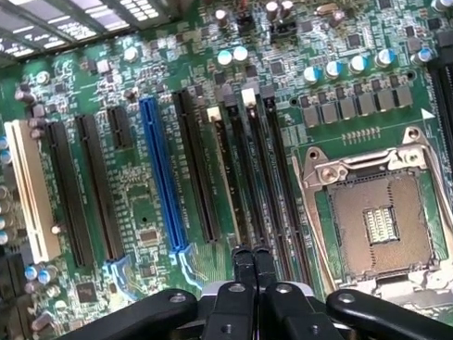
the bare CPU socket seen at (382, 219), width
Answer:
1.9 in
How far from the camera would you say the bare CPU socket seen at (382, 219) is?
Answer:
8.1 in
